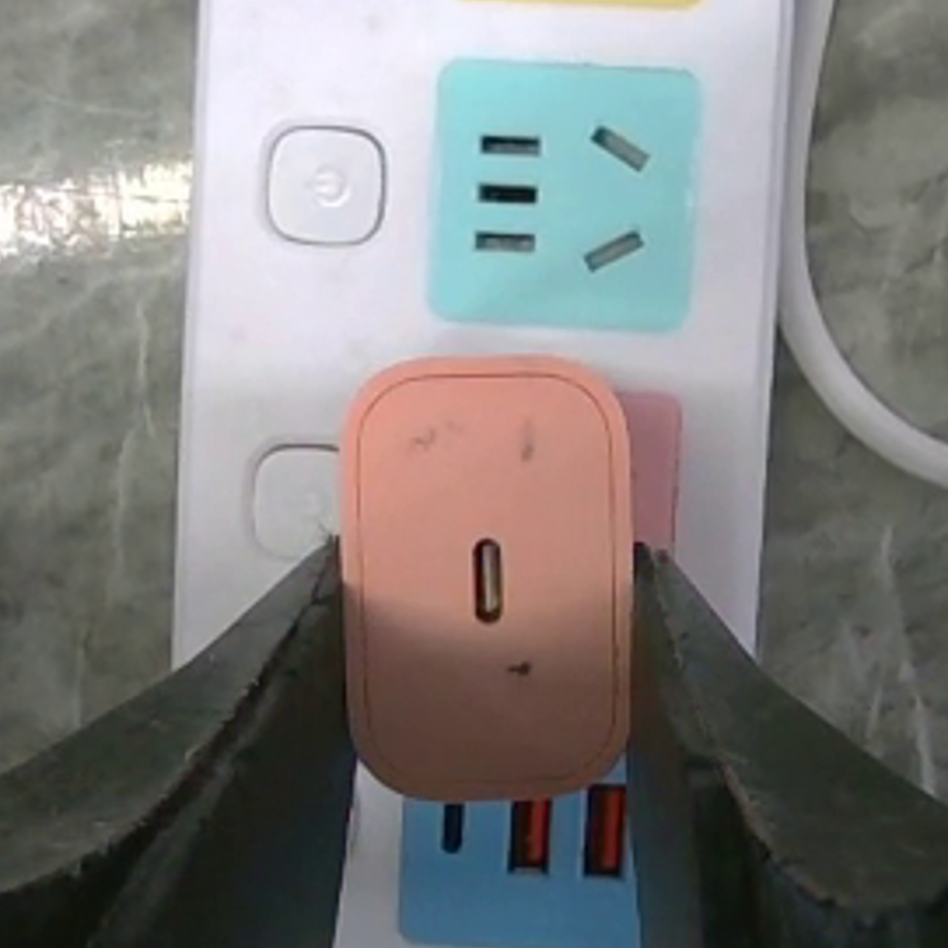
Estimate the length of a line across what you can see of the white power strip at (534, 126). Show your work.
True span ≈ 7.6 cm
Edges: (200, 112), (780, 138)
Apparent span = √((780 − 200)² + (138 − 112)²) = 581 px
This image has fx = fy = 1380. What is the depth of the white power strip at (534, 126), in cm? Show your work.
Distance from the camera = focal length × true span / apparent span = 1380 × 7.6 / 581 = 18.1 cm
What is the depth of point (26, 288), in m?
0.21
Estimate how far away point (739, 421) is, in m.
0.18
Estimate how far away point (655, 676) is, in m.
0.12
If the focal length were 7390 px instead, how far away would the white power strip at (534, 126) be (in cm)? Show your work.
Distance from the camera = focal length × true span / apparent span = 7390 × 7.6 / 581 = 96.7 cm
